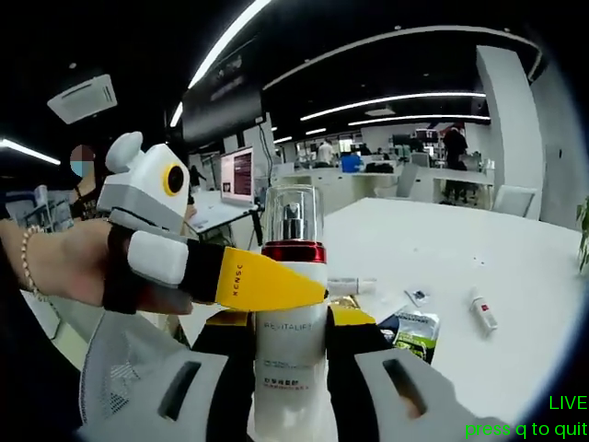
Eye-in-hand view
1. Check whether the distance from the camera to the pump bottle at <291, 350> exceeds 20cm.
No
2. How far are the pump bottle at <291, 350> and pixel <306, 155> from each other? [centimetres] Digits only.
575
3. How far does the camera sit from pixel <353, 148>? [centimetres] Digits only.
526
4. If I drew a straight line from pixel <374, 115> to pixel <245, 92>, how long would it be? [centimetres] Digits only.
586
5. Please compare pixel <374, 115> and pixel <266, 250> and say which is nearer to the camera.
pixel <266, 250>
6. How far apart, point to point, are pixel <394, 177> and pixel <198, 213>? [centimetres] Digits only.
238
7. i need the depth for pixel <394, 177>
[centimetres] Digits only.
230
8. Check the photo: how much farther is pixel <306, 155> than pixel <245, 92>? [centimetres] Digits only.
490
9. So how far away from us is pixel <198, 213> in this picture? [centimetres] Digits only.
85
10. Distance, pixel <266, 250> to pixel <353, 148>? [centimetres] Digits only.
588
